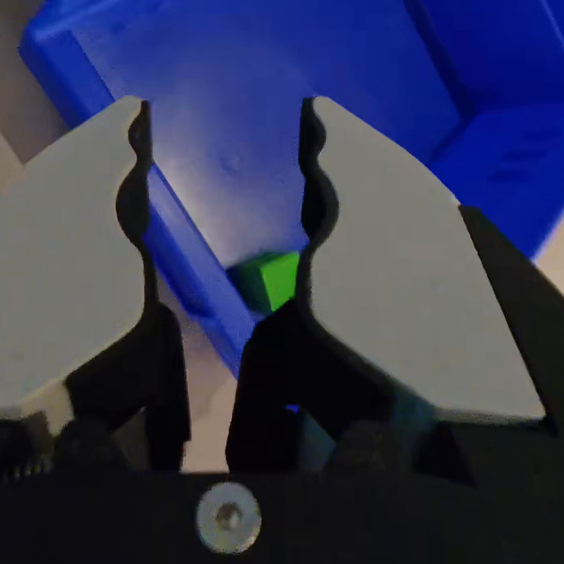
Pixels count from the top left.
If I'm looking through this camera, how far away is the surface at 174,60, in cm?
26.9 centimeters
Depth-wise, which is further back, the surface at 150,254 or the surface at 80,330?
The surface at 150,254
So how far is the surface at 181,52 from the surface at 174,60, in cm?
0.6 centimeters
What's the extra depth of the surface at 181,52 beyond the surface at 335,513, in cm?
21.2 centimeters
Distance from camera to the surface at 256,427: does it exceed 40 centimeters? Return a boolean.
False
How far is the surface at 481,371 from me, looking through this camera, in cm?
7.5 centimeters
